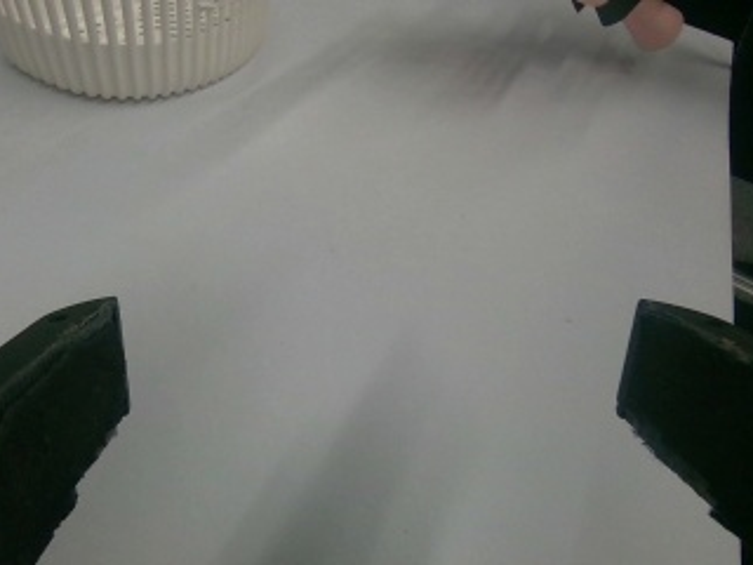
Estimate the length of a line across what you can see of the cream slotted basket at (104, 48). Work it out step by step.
True size ≈ 12.7 cm
Edge pixels: (3, 49), (257, 49)
Size in the image = 257 − 3 = 254 px
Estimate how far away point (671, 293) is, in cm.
23.9
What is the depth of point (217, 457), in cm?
15.7
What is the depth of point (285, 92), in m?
0.290
